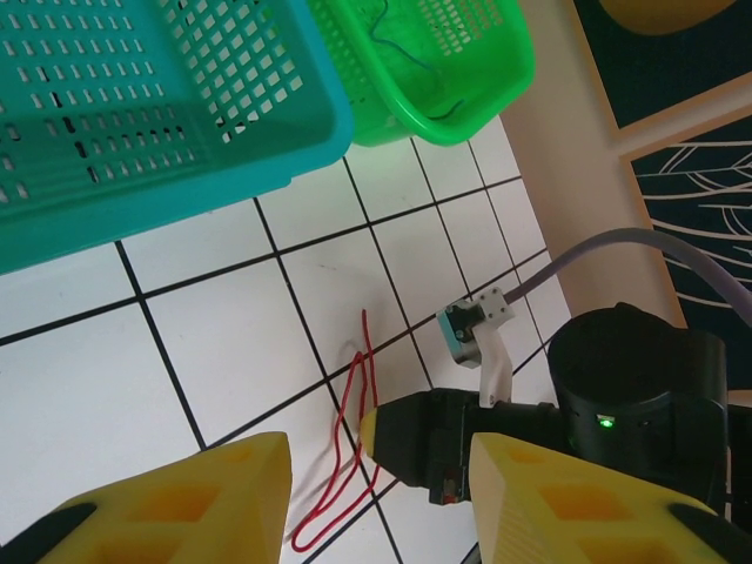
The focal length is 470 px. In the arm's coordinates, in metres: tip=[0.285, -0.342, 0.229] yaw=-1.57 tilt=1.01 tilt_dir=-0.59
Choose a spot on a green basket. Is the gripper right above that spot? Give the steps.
Green basket: at (470, 106)
Spot straight below the gripper: (108, 441)
Gap right in the image ~ 0.214 m
Gap up in the image ~ 0.275 m
Image right, in the arm's axes = (cos(yaw), sin(yaw)) = (cos(-1.57), sin(-1.57)) = (0.001, -1.000)
Image up, in the arm's axes = (-sin(yaw), cos(yaw)) = (1.000, 0.001)
Move = gap right * image right + gap up * image up = 0.214 * (0.001, -1.000) + 0.275 * (1.000, 0.001) = (0.275, -0.214) m
Goal = tip + move = (0.285, -0.342) + (0.275, -0.214) = (0.560, -0.556) m
Distance to move = sqrt(0.275**2 + (-0.214)**2) = 0.348 m
Lined up (within 0.02 m)? 0.348 >= 0.02, so no
